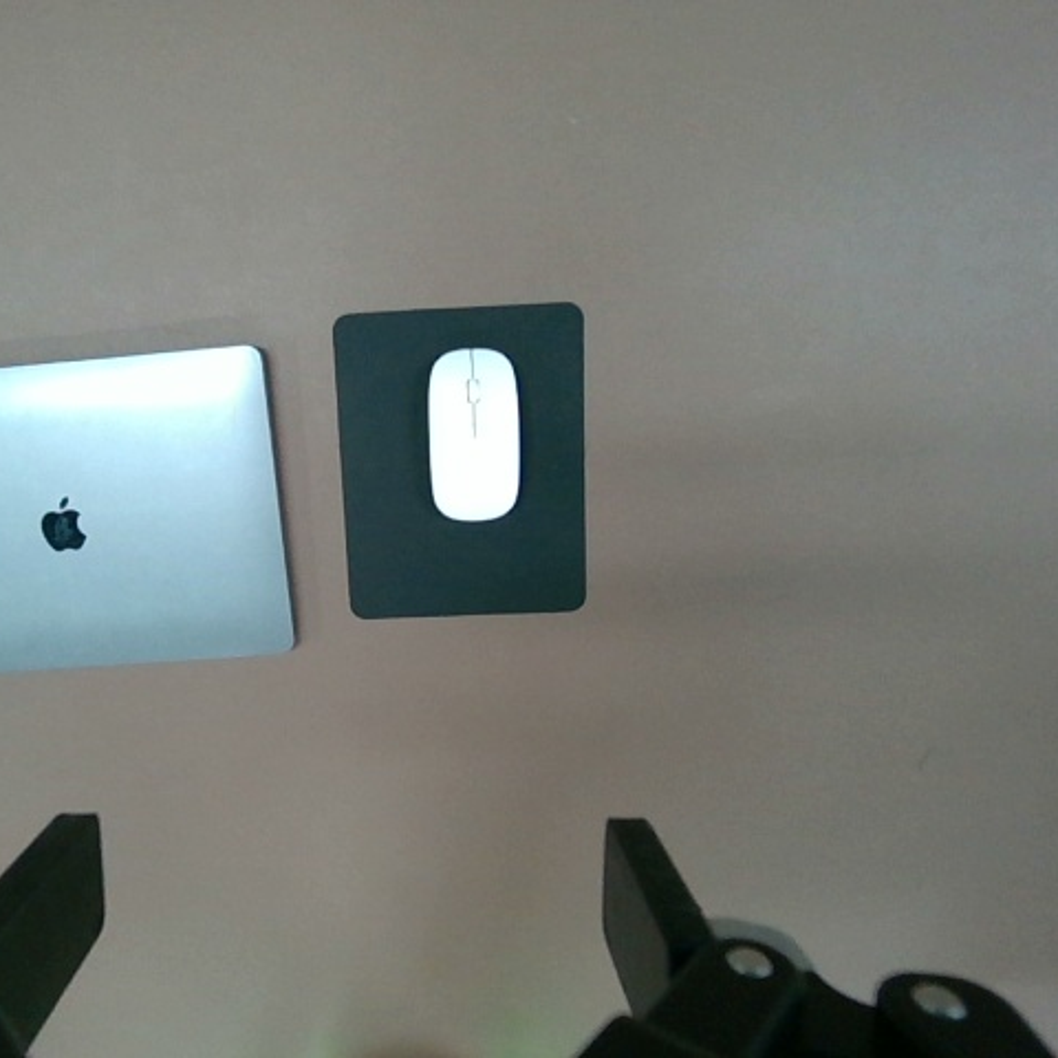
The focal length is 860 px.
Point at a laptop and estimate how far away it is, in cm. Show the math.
Location: (54, 516)
Endpoints: (43, 366), (71, 666)
Size in pixels = sqrt((71 - 43)^2 + (666 - 366)^2) = 301 px
True size: about 21.1 cm
Depth = focal length * true size / size in pixels = 860 * 21.1 / 301 = 60.3 cm
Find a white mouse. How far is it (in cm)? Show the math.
Location: (474, 417)
Endpoints: (473, 349), (473, 521)
Size in pixels = 521 - 349 = 172 px
True size: about 11.4 cm
Depth = focal length * true size / size in pixels = 860 * 11.4 / 172 = 57.0 cm
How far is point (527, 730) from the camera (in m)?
0.62
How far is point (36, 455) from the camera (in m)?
0.58
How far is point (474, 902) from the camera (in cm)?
64.7
